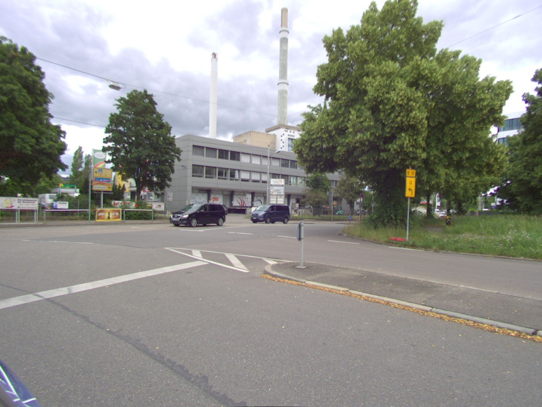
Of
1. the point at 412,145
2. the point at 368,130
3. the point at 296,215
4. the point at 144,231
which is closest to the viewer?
the point at 412,145

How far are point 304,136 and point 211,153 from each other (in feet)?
132

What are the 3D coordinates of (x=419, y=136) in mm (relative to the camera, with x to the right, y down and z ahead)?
(6843, -2975, 15590)

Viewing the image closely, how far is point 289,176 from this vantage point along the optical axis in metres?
69.6

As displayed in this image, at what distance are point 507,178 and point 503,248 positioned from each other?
44.0 meters

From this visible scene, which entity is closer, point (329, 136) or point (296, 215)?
point (329, 136)

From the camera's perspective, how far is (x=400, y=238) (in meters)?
16.0

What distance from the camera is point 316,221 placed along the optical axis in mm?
49864

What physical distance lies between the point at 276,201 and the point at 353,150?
1101 inches

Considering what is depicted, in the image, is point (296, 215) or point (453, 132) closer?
point (453, 132)

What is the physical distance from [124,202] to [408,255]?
80.5ft

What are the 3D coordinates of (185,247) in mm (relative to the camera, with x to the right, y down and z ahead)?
(-3120, 1545, 12340)

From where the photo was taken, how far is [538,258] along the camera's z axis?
11.2 meters

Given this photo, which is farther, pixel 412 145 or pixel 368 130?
pixel 368 130

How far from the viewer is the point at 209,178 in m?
60.2

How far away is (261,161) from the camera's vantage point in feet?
213

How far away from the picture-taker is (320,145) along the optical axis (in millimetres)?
19149

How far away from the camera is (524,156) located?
31.6m

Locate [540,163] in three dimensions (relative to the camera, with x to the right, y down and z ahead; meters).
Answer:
(23.44, -3.36, 29.47)

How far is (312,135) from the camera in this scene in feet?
64.1

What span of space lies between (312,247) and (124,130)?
23499mm

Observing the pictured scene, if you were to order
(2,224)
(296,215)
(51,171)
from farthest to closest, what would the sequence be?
(296,215)
(51,171)
(2,224)

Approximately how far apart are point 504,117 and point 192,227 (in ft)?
58.8
